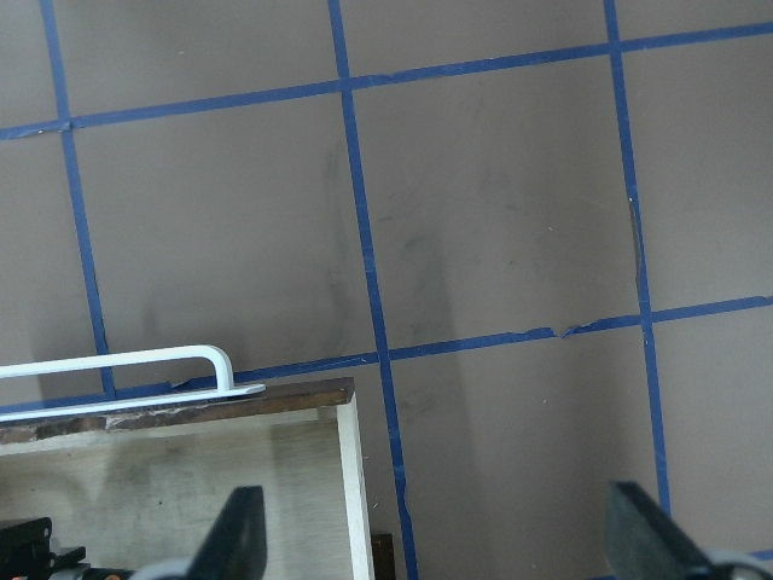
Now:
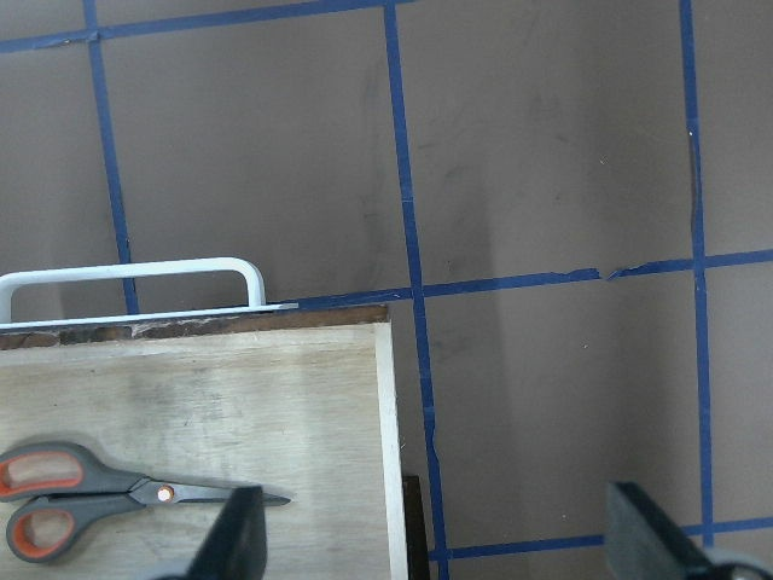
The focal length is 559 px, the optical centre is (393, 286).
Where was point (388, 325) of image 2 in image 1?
[349, 405]
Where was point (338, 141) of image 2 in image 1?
[303, 217]
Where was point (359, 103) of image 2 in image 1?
[321, 181]
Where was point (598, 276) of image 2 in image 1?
[553, 334]
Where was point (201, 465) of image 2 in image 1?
[176, 543]
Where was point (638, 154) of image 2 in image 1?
[583, 219]
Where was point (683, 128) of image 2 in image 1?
[623, 195]
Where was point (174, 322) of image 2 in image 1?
[146, 412]
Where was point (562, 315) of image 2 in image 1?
[521, 373]
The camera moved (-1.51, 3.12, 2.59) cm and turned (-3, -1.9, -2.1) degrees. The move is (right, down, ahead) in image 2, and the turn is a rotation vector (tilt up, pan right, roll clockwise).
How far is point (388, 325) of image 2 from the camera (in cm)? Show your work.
In image 1: (349, 405)
Lens distortion: small
Without the rotation = (349, 405) rotated by (3, 1.9, 2.1) degrees = (364, 373)
Disparity in y = 373 - 325 = 48 px
Pixels from centre = 373 - 286 = 87 px
Depth = (focal length * move down - pixels from centre * move ahead) / disparity = (559 * 3.12 - 87 * 2.59) / 48 = (1744.08 - 225.33) / 48 = 1518.75 / 48 = 31.6 cm
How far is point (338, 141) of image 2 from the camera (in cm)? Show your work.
In image 1: (303, 217)
Lens distortion: small
Without the rotation = (303, 217) rotated by (3, 1.9, 2.1) degrees = (324, 185)
Disparity in y = 185 - 141 = 44 px
Pixels from centre = 185 - 286 = -101 px
Depth = (focal length * move down - pixels from centre * move ahead) / disparity = (559 * 3.12 - (-101) * 2.59) / 44 = (1744.08 - (-261.59)) / 44 = 2005.67 / 44 = 45.6 cm
